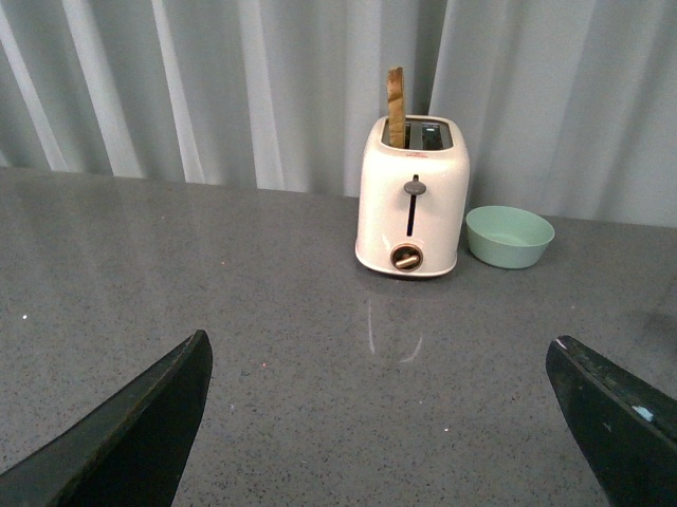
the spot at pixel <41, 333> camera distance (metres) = 0.461
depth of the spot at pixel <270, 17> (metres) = 0.615
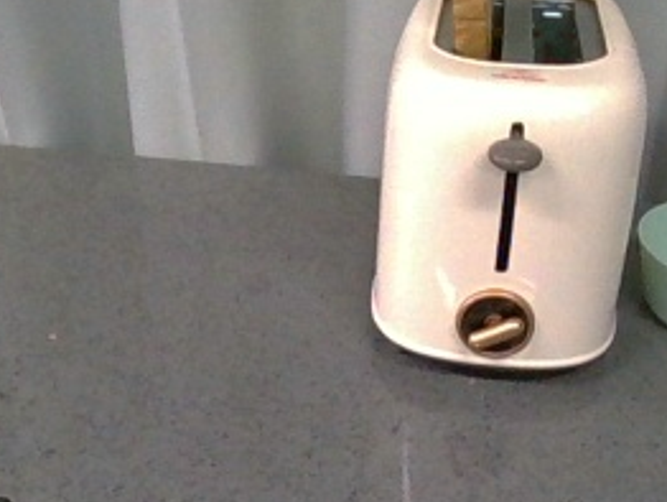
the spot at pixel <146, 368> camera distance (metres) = 0.555
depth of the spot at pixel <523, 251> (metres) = 0.495
